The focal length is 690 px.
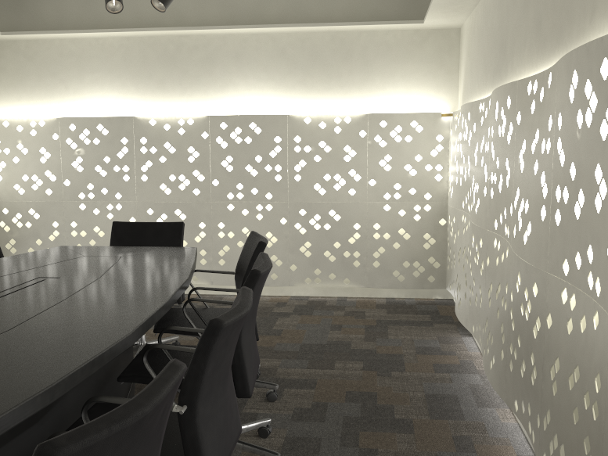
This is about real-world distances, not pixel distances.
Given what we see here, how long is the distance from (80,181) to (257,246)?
114 inches

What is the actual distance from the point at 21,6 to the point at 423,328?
3.94m

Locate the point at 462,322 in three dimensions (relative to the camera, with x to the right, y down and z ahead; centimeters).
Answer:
(95, 57, 416)

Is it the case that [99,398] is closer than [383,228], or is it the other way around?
[99,398]

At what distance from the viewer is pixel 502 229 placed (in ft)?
10.1

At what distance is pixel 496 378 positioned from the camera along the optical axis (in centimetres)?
300

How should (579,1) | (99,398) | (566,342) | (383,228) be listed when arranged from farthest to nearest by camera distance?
(383,228) → (579,1) → (566,342) → (99,398)

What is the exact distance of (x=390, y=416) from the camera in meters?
2.99

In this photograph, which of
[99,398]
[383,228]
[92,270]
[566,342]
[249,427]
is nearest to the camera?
[99,398]

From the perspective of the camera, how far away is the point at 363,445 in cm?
269

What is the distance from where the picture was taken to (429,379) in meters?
3.48

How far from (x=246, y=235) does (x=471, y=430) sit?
9.34ft

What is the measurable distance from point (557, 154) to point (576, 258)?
0.34m

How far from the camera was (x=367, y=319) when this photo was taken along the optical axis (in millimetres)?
4720

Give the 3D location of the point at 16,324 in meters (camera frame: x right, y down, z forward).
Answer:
(-0.83, 0.28, 1.97)

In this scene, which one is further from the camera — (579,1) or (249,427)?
(249,427)

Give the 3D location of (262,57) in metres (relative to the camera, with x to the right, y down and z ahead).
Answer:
(-0.32, -1.29, 5.31)

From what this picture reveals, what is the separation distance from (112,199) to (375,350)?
8.45ft

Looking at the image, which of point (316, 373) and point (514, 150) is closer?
point (514, 150)

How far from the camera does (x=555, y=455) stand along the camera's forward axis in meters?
2.02

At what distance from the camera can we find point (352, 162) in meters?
5.19

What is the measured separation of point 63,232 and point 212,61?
70.4 inches

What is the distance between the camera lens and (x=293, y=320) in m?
4.71
